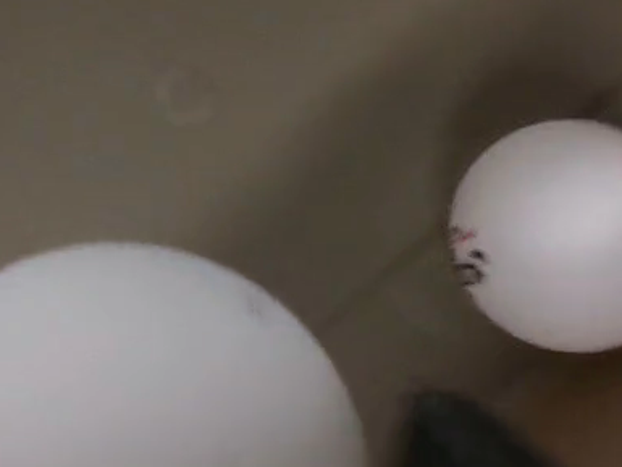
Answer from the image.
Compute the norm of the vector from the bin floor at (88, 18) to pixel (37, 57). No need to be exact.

About 12 mm

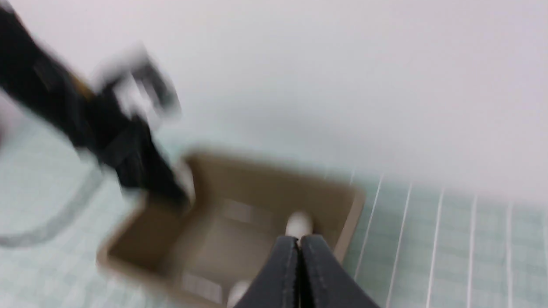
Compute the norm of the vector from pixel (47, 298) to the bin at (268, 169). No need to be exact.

About 403 mm

